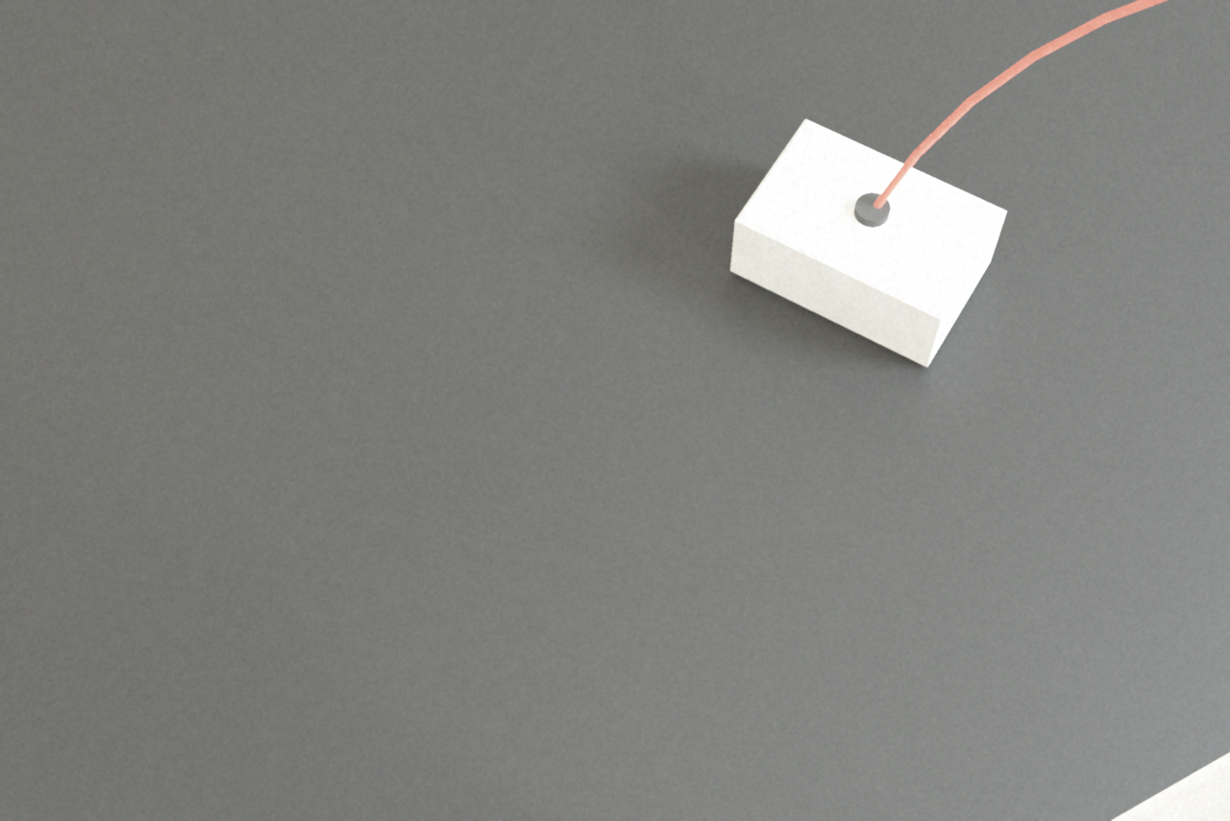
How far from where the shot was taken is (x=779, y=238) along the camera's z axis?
30.05 inches

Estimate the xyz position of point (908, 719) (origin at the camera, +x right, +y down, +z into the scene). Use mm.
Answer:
(121, 128, 699)

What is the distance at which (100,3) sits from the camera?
35.14 inches

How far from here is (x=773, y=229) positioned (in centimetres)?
76.4

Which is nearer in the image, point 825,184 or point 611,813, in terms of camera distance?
point 611,813

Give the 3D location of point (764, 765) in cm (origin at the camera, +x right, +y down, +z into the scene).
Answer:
(6.1, 14.5, 69.0)

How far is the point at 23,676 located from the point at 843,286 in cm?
39.3

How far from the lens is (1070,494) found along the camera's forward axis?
0.75m

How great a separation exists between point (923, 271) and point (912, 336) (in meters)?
0.03

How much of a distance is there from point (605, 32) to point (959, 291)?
24.9cm

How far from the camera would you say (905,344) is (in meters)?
0.77

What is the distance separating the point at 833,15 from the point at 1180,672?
0.38m

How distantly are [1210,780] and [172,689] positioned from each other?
53.9 centimetres

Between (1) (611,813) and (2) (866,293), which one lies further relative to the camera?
(2) (866,293)

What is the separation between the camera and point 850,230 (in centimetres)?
76.4

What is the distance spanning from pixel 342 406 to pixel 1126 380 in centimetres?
35.9

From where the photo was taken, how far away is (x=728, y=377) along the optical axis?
77.9 cm

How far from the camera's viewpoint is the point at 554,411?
77.1cm

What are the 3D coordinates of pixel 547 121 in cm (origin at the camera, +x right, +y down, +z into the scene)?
(-3.4, -14.5, 85.2)

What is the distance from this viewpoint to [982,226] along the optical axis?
76.4 centimetres

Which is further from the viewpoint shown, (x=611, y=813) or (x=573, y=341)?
(x=573, y=341)
